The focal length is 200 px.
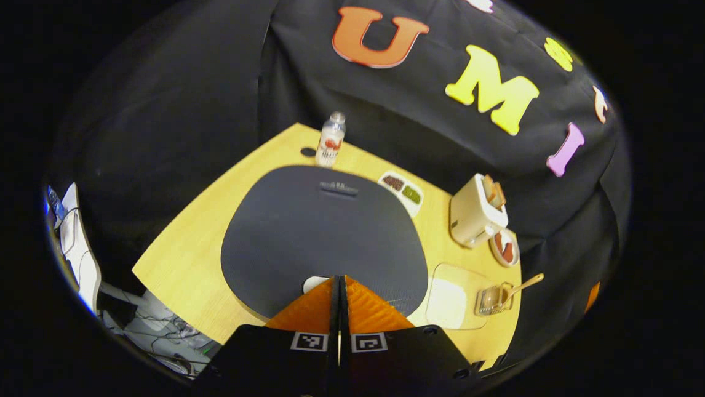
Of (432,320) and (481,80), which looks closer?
(432,320)

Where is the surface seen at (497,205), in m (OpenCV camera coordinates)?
(0.421, 0.024, 0.454)

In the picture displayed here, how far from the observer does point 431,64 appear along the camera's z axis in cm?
47.1

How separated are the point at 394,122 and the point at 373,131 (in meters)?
0.088

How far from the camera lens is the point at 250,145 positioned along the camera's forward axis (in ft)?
2.749

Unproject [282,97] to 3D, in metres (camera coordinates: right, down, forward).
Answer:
(-0.286, -0.476, 0.678)

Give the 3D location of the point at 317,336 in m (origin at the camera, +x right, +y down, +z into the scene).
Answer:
(-0.014, 0.066, 0.062)

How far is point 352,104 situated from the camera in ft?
2.059

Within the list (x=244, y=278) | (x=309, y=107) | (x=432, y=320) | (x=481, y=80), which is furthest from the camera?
(x=309, y=107)

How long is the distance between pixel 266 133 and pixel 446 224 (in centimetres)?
86.6

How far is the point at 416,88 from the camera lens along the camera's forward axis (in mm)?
548

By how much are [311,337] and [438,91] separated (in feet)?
2.441

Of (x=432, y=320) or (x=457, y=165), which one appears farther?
(x=457, y=165)

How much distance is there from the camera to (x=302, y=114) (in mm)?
718

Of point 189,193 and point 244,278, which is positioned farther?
point 189,193

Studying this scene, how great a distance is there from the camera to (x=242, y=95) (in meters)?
0.600

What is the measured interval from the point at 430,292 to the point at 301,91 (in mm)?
844

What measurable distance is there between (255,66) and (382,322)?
89.3 centimetres

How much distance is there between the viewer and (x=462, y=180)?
722mm

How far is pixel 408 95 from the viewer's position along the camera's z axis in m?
0.570

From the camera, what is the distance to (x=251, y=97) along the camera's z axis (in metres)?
0.641

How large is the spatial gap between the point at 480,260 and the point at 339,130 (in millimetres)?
613

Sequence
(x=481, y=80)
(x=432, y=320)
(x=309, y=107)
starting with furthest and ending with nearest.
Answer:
(x=309, y=107)
(x=481, y=80)
(x=432, y=320)
